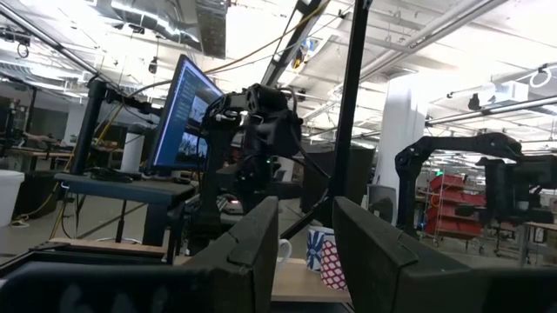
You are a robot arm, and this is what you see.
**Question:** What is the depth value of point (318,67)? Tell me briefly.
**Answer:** Along the camera's viewing axis, point (318,67) is 3.86 metres out.

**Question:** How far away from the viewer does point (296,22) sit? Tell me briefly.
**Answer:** The scene depth at point (296,22) is 2.17 metres.

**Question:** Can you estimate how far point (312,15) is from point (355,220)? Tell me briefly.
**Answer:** The Euclidean distance from point (355,220) to point (312,15) measures 2.13 metres.

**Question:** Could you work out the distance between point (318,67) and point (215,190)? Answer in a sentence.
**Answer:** A string stretched from point (318,67) to point (215,190) would measure 3.47 metres.

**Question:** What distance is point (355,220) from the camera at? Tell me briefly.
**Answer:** Point (355,220) is at a depth of 0.08 metres.

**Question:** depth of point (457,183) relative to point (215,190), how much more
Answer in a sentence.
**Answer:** Point (457,183) is farther from the camera than point (215,190) by 3.31 metres.

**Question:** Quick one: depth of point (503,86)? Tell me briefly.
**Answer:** Looking through the camera, point (503,86) is about 3.52 metres away.

